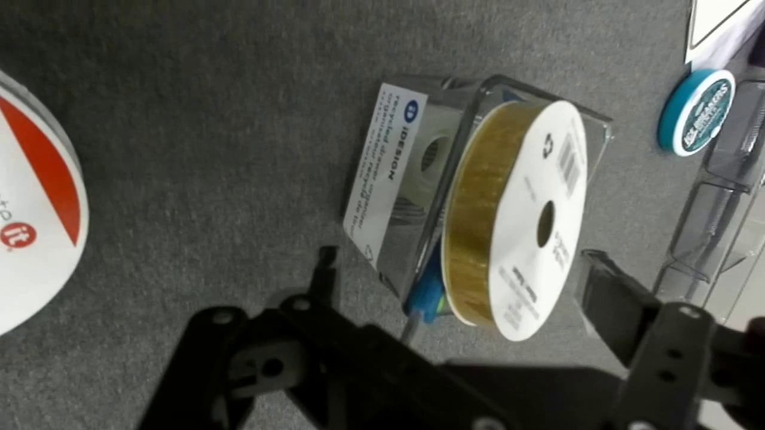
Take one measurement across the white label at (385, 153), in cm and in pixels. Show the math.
True span ≈ 7.6 cm
Edges: (357, 246), (405, 89)
Span in pixels = sqrt((405 - 357)^2 + (246 - 89)^2) = 164 px
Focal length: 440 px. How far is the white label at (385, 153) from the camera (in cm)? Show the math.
Distance from the camera = focal length * true span / span in pixels = 440 * 7.6 / 164 = 20.4 cm
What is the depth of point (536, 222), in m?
0.170
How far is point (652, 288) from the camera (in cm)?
56.0
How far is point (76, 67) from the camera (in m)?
0.150
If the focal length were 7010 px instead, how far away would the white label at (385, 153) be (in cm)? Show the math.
Distance from the camera = focal length * true span / span in pixels = 7010 * 7.6 / 164 = 324.9 cm
